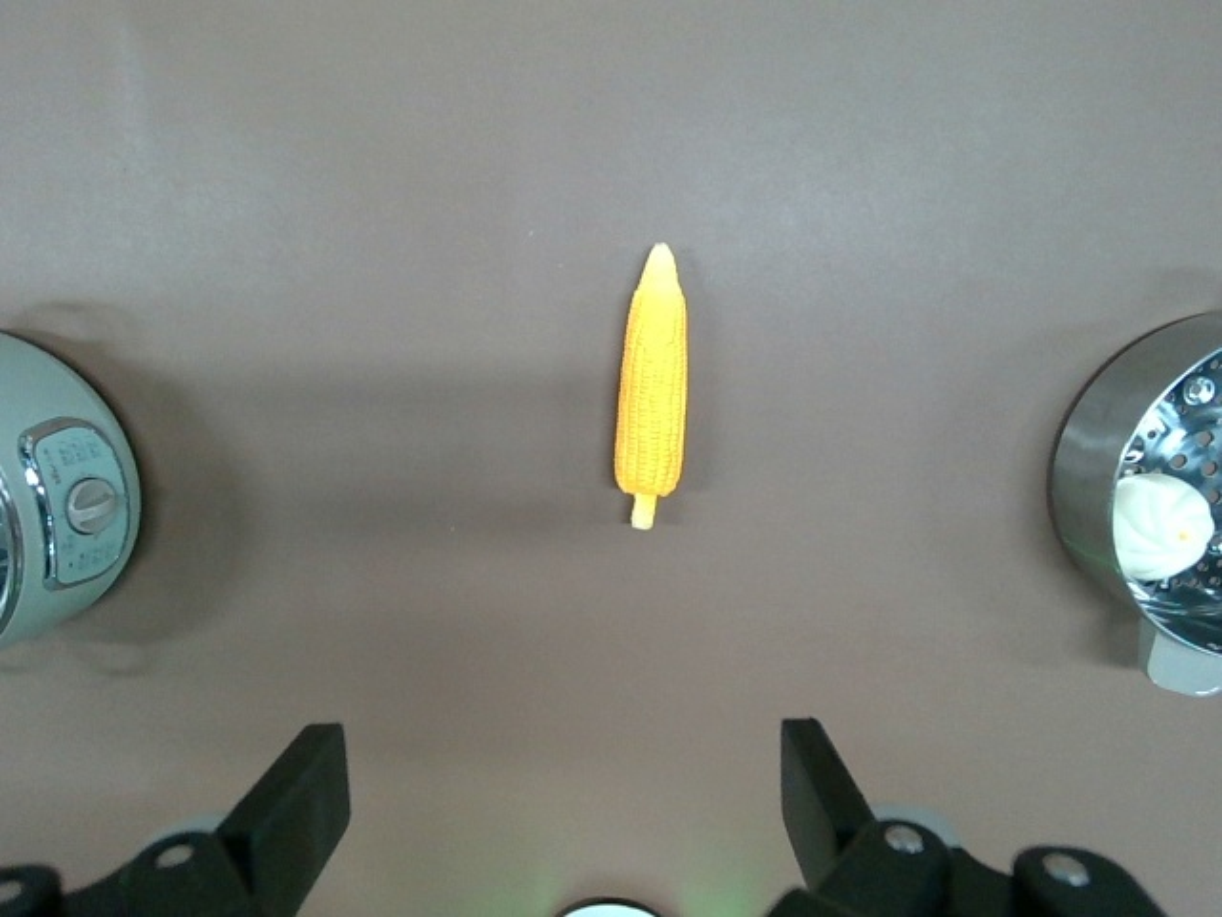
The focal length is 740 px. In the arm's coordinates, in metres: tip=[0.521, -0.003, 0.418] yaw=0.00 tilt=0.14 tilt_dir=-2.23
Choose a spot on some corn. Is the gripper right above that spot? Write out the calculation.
Corn: at (652, 421)
Spot straight below the gripper: (640, 426)
Offset right in the picture ≈ 0.009 m
Offset up in the picture ≈ 0.004 m
Picture right, in the arm's axes = (cos(yaw), sin(yaw)) = (cos(0.00), sin(0.00)) = (1.000, 0.000)
Picture up, in the arm's axes = (-sin(yaw), cos(yaw)) = (0.000, 1.000)
Move = offset right * picture right + offset up * picture up = 0.009 * (1.000, 0.000) + 0.004 * (0.000, 1.000) = (0.009, 0.004) m
New position = tip + move = (0.521, -0.003) + (0.009, 0.004) = (0.530, 0.001) m
Length of the move = sqrt(0.009^2 + 0.004^2) = 0.010 m
Lined up (within 0.02 m)? 0.010 < 0.02, so yes
